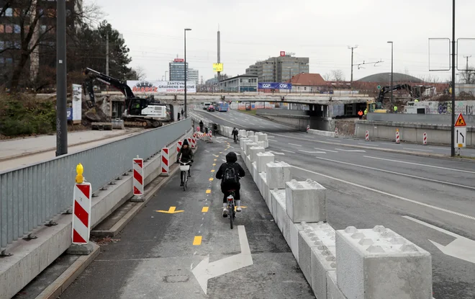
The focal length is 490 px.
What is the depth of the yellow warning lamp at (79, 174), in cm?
888.7
